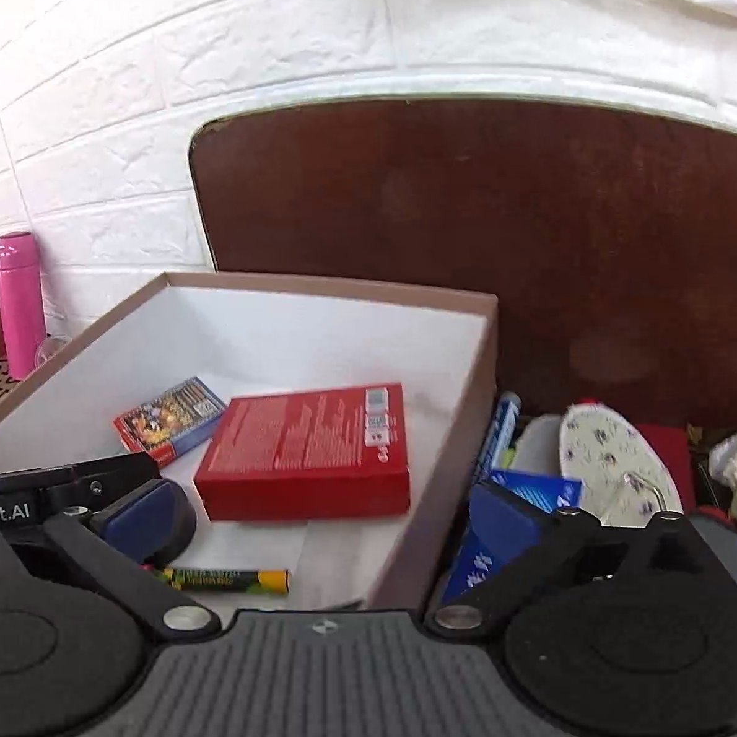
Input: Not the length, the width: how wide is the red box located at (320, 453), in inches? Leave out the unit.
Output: 5.3
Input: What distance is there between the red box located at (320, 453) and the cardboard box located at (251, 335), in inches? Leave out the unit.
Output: 6.1
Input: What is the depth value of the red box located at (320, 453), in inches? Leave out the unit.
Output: 11.4
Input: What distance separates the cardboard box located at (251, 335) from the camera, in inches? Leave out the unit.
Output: 15.9
